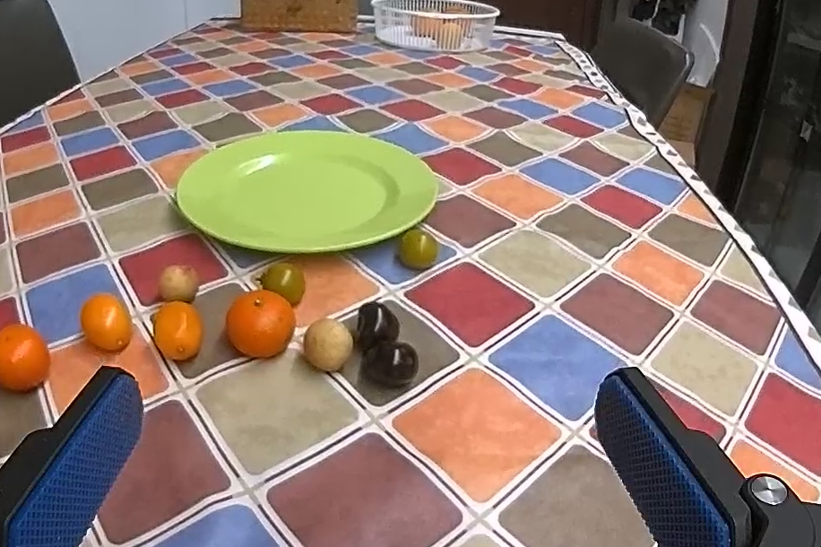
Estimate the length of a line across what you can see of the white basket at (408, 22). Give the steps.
True size ≈ 23.1 cm
Opposite edges: (374, 19), (493, 28)
Size in pixels = √((493 − 374)² + (28 − 19)²) = 119 px
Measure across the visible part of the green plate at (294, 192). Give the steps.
True size ≈ 21.6 cm
Opposite edges: (177, 192), (436, 192)
Size in pixels = 436 − 177 = 259 px
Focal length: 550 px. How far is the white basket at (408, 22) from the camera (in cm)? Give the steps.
Distance = focal length × true size ÷ size in pixels = 550 × 23.1 ÷ 119 = 106.8 cm
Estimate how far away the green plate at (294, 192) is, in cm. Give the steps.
Distance = focal length × true size ÷ size in pixels = 550 × 21.6 ÷ 259 = 45.9 cm
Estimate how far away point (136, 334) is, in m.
0.314
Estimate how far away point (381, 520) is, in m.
0.217
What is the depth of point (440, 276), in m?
0.384
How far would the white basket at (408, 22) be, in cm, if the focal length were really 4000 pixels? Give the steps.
Distance = focal length × true size ÷ size in pixels = 4000 × 23.1 ÷ 119 = 776.5 cm
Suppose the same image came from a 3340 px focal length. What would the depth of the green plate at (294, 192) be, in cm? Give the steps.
Distance = focal length × true size ÷ size in pixels = 3340 × 21.6 ÷ 259 = 278.5 cm
